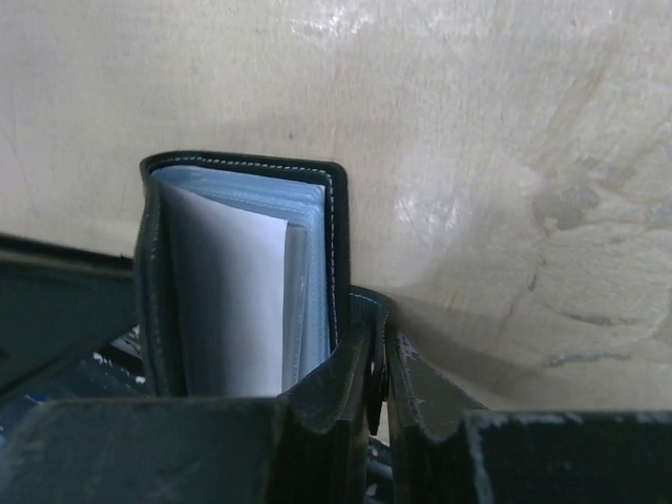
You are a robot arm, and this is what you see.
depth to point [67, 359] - 12.8 centimetres
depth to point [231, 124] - 15.8 centimetres
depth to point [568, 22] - 9.6 centimetres
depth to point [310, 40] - 13.2 centimetres
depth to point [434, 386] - 8.8 centimetres
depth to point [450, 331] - 13.9 centimetres
